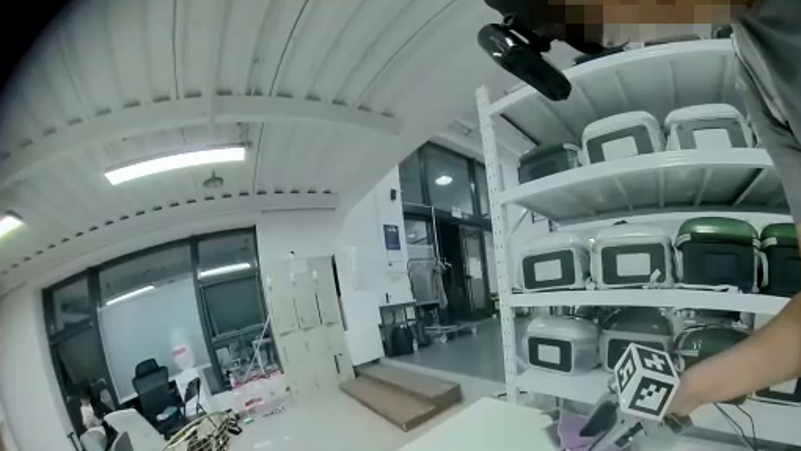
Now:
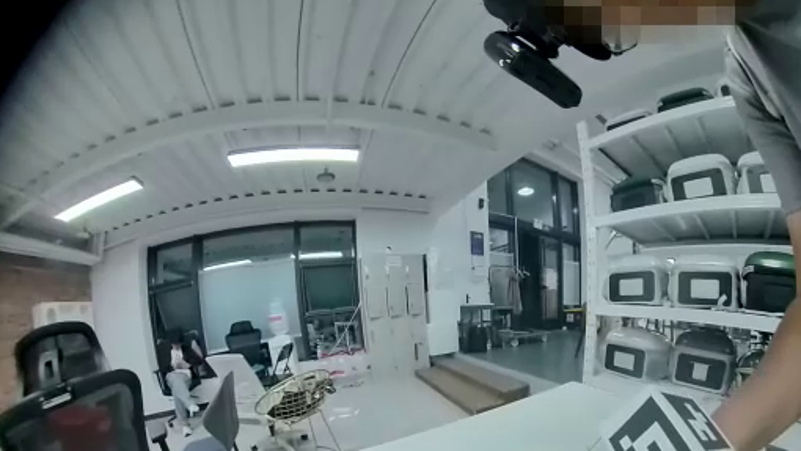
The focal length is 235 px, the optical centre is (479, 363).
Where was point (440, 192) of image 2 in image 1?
[345, 185]
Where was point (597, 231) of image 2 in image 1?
[503, 209]
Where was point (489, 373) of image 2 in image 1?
[418, 377]
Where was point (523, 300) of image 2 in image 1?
[448, 293]
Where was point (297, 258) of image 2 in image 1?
[197, 277]
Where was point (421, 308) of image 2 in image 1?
[336, 315]
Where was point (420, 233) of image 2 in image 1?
[328, 232]
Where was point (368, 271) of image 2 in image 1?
[271, 281]
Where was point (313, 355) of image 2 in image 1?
[227, 386]
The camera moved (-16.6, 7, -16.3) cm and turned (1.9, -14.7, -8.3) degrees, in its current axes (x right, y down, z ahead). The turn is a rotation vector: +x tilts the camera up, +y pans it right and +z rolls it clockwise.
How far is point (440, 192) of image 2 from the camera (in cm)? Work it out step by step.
In image 1: (345, 185)
Lens distortion: too large to triangulate
Depth ≈ 321.6 cm
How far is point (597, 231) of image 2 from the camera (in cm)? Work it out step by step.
In image 1: (503, 209)
Lens distortion: too large to triangulate
Depth ≈ 97.1 cm
